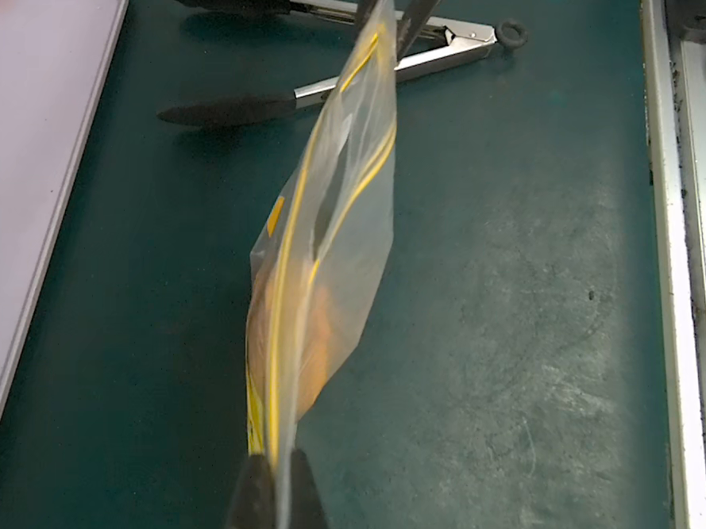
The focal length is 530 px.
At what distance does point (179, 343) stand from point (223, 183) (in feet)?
0.322

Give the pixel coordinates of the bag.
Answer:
(334, 220)

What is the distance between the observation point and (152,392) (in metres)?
0.302

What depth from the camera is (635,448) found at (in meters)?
0.316

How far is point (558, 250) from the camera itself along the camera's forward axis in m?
0.342

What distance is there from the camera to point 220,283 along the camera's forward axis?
12.62 inches

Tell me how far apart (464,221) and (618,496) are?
0.150m

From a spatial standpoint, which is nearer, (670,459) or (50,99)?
(670,459)

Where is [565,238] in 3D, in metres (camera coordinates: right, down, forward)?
(0.123, -0.018, 0.344)

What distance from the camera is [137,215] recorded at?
32.9 cm

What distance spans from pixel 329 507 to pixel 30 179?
10.43 inches

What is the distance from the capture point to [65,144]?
1.106ft

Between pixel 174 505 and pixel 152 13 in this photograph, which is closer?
pixel 174 505

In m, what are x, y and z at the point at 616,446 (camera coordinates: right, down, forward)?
(0.131, 0.084, 0.315)

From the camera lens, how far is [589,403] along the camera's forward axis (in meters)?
0.320

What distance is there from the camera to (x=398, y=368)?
0.316 meters

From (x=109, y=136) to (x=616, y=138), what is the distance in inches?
13.22

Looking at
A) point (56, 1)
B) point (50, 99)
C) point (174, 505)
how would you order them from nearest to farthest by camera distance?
point (174, 505)
point (50, 99)
point (56, 1)
